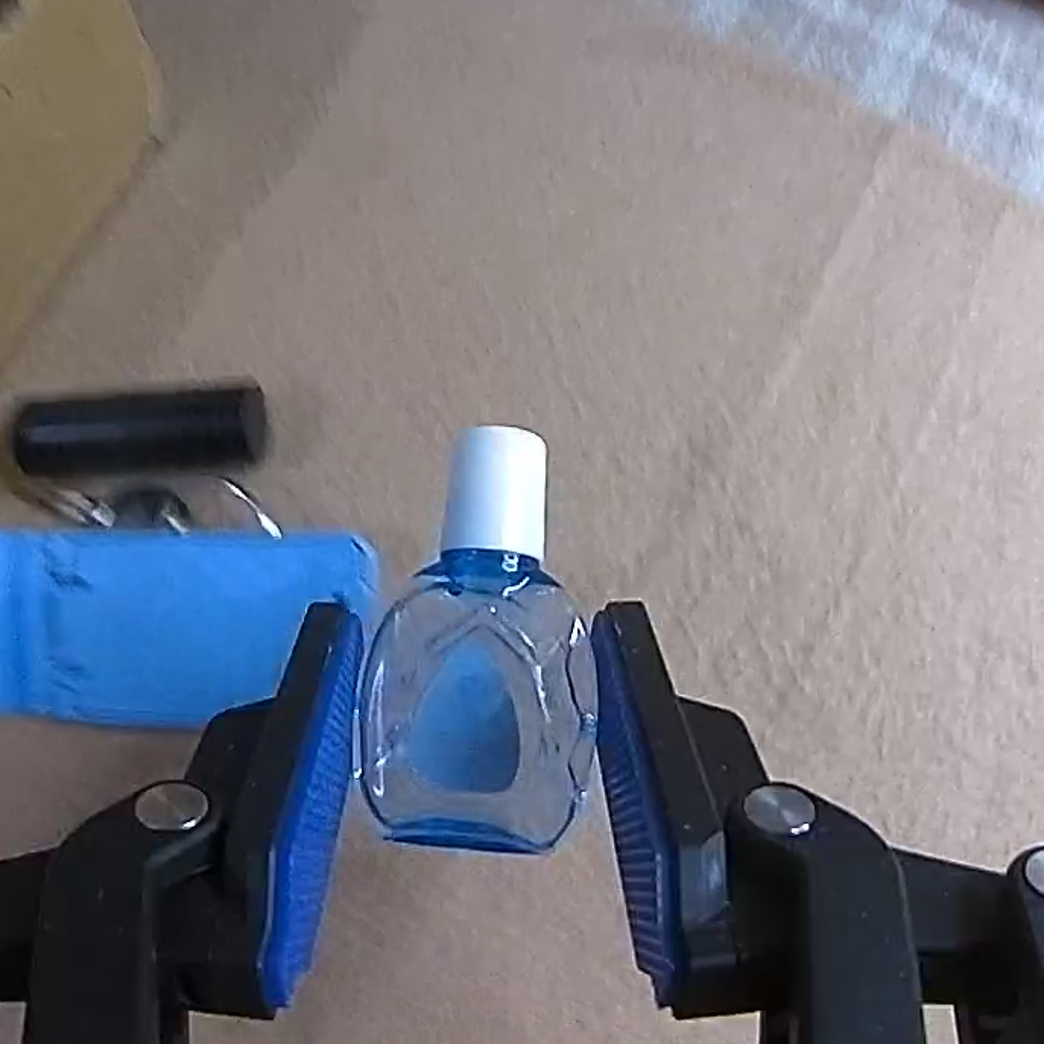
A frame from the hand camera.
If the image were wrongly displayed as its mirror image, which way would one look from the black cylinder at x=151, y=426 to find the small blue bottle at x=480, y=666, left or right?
Left

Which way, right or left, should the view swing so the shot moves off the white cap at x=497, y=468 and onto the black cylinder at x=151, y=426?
Left

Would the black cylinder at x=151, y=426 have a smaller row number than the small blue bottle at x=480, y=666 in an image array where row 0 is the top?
Yes

